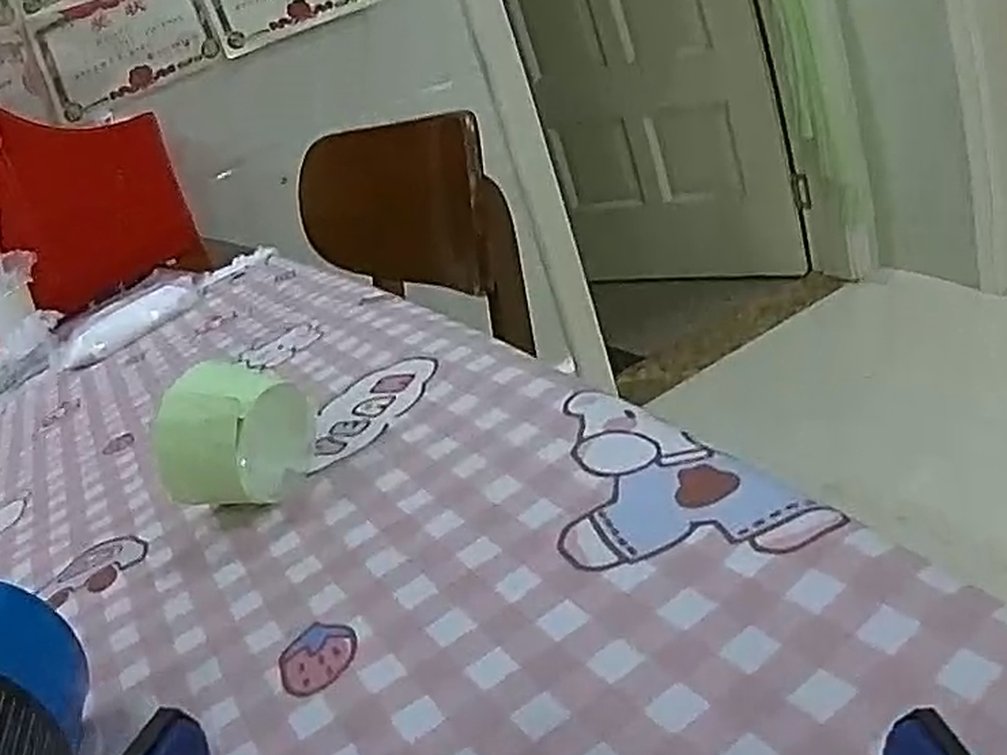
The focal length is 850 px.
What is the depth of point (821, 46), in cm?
173.7
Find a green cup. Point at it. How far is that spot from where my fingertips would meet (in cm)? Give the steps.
Where the fingertips would meet: pixel (551, 717), depth ~ 12.9 cm
Green cup: pixel (234, 433), depth ~ 30.9 cm
Ahead = object depth - fingertip depth = 30.9 - 12.9 = 18.0 cm
Right of the fingertips ~ -12.0 cm
Down from the fingertips ~ -5.7 cm
Total distance = sqrt(ahead**2 + right**2 + down**2) = sqrt(18.0**2 + (-12.0)**2 + (-5.7)**2) = 22.4 cm
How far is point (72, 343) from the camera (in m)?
0.694
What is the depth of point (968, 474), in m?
1.333
